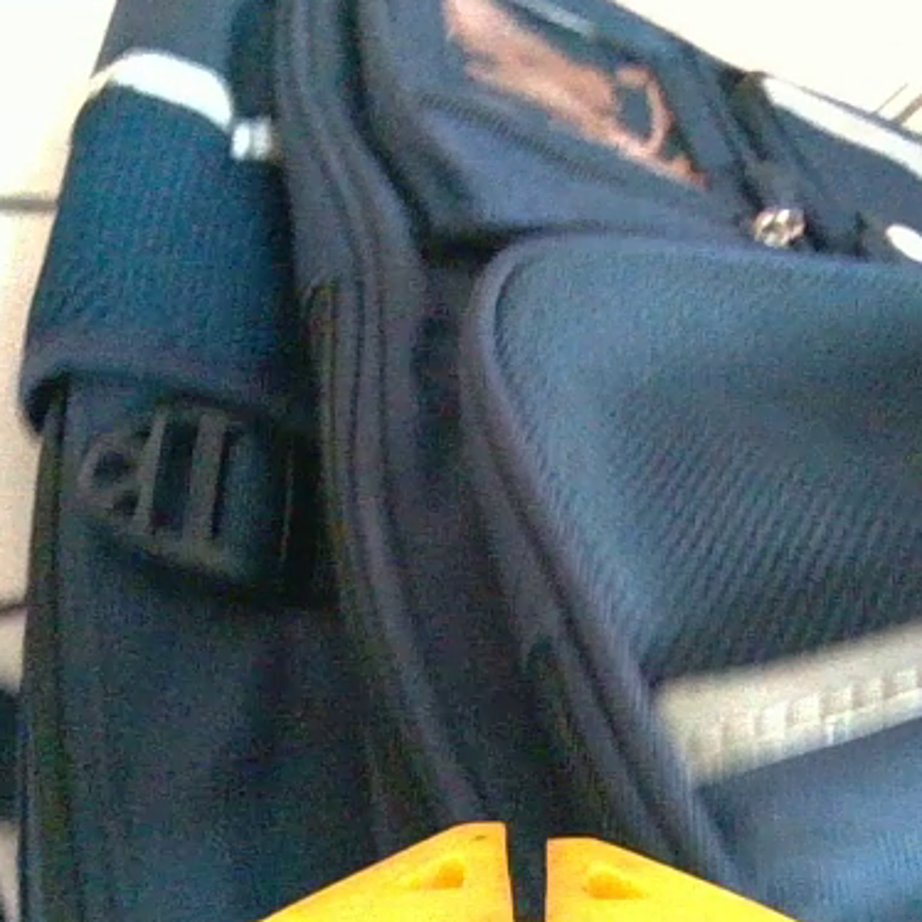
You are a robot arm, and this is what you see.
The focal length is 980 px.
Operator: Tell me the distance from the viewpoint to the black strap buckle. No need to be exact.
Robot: Roughly 173 mm.
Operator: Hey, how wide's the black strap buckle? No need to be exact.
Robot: Roughly 42 mm.
